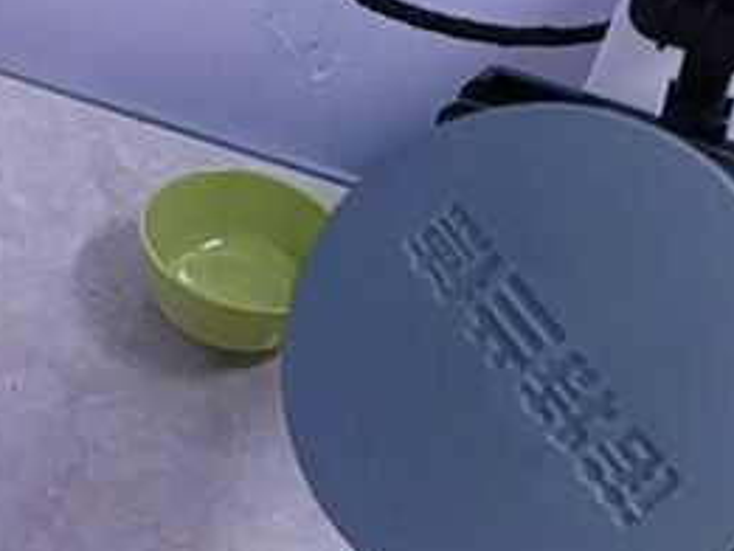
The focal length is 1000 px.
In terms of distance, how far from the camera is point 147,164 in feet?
2.00

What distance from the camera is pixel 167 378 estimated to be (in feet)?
1.60

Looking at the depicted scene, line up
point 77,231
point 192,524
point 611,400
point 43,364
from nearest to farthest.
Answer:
point 611,400
point 192,524
point 43,364
point 77,231

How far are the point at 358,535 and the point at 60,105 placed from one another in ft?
1.94

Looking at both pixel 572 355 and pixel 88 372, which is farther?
pixel 88 372

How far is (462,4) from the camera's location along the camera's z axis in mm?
657

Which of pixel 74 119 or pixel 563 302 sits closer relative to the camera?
pixel 563 302

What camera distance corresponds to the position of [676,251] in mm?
88

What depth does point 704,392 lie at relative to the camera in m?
0.09

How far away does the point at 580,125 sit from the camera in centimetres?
9.3

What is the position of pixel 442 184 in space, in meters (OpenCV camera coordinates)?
(0.007, -0.009, 0.096)

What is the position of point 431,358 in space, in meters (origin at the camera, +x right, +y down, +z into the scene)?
(0.006, 0.008, 0.093)

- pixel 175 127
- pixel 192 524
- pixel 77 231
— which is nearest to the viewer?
pixel 192 524

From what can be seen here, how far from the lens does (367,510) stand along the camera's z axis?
0.09m

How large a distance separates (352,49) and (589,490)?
631 mm

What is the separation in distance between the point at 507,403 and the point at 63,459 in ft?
1.25

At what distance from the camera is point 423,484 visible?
0.09m

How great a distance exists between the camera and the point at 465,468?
0.296 feet

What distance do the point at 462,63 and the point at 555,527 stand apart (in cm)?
62.5

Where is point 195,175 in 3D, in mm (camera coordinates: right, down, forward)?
(-93, -53, 532)

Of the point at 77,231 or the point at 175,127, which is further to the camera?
the point at 175,127

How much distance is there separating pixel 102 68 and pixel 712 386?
2.302 feet

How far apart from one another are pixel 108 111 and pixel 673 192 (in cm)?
59.6
